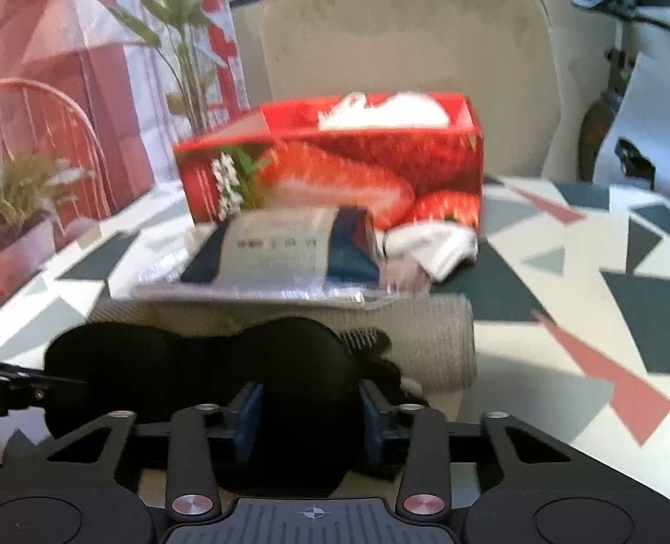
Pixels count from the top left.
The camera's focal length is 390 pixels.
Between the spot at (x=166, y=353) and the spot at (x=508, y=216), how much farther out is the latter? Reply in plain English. The offset in depth of the spot at (x=508, y=216) relative to the spot at (x=166, y=353) is 252 millimeters.
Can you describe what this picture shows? A dark gripper faces a patterned tabletop holding a black soft item, a rolled grey cloth, a plastic-wrapped packet and a red box with strawberries printed on it.
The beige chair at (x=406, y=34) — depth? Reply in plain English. Judging by eye, the beige chair at (x=406, y=34) is 442 millimeters from the camera.
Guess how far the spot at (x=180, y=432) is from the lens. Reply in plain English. Measured from the camera, the spot at (x=180, y=432) is 74 millimeters away.
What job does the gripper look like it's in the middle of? It seems to be handling or sorting a pile of soft items on a table, next to an open box.
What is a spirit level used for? It is used to check whether a surface is perfectly horizontal or vertical.
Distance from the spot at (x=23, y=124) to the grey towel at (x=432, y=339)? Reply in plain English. The distance from the grey towel at (x=432, y=339) to the spot at (x=23, y=124) is 632 millimeters.
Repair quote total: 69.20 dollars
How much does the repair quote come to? 69.20 dollars
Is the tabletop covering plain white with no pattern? No, it has a pattern of angular shapes in several colours.
